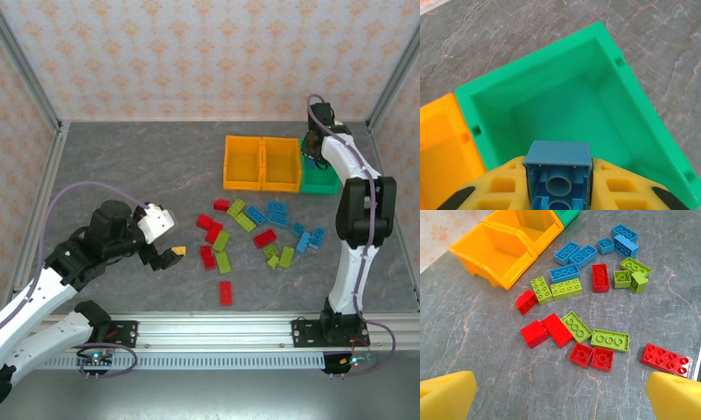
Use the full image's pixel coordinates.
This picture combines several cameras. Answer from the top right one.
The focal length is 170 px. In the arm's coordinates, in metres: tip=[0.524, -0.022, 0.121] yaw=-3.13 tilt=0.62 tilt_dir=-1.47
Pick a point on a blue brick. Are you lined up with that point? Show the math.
Blue brick: at (557, 159)
Where the gripper would land if it went straight down: (563, 167)
Error right in the image ≈ -0.001 m
Error up in the image ≈ 0.007 m
Image right, in the arm's axes = (cos(yaw), sin(yaw)) = (cos(-3.13), sin(-3.13)) = (-1.000, -0.012)
Image up, in the arm's axes = (-sin(yaw), cos(yaw)) = (0.012, -1.000)
Move = error right × image right + error up × image up = -0.001 × (-1.000, -0.012) + 0.007 × (0.012, -1.000) = (0.001, -0.007) m
Goal = tip + move = (0.524, -0.022) + (0.001, -0.007) = (0.525, -0.029) m
Distance to move = √(0.001² + (-0.007)²) = 0.007 m
Lined up (within 0.02 m)? 0.007 < 0.02, so yes
